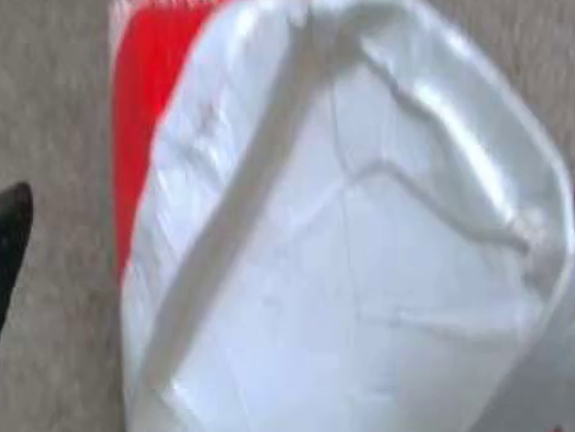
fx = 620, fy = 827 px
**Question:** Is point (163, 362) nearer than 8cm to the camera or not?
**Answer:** no

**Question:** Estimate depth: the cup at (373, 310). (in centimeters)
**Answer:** 11.2

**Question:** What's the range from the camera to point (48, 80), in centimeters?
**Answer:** 17.7

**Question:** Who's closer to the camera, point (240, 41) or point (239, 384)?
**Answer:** point (240, 41)

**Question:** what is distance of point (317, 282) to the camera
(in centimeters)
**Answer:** 11.6

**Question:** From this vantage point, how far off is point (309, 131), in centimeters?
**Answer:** 11.0

